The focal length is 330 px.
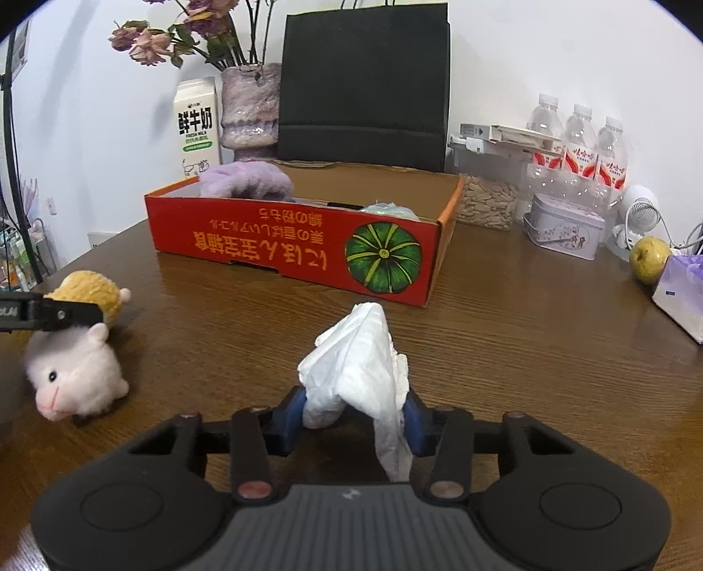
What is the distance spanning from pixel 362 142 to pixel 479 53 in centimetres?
26.4

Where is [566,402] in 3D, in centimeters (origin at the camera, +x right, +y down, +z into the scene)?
(13.5, 5.5, 17.1)

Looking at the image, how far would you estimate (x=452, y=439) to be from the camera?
2.98 inches

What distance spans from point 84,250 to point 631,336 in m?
1.572

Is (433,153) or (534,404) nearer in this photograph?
(534,404)

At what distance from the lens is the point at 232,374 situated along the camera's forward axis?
0.617ft

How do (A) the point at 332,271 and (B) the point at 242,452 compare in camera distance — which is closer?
(B) the point at 242,452

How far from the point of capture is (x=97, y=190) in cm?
78.4

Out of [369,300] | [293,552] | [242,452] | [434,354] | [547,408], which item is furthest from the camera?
[369,300]

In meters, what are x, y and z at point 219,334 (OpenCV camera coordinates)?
(-0.095, 0.013, 0.218)

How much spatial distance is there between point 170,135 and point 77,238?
77.5 cm

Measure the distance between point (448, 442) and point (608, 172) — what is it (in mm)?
532

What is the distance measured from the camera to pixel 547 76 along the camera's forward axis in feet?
1.135

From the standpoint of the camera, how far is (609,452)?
136 millimetres

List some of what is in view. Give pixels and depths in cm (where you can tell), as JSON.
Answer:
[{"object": "yellow-green fruit", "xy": [650, 259]}, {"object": "tissue pack", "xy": [681, 294]}, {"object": "crumpled white tissue", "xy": [360, 360], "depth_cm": 11.6}, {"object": "tin", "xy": [565, 229], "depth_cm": 35.8}]

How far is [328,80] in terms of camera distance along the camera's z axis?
380mm

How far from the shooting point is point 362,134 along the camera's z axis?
409mm

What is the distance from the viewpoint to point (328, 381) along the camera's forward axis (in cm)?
12.0
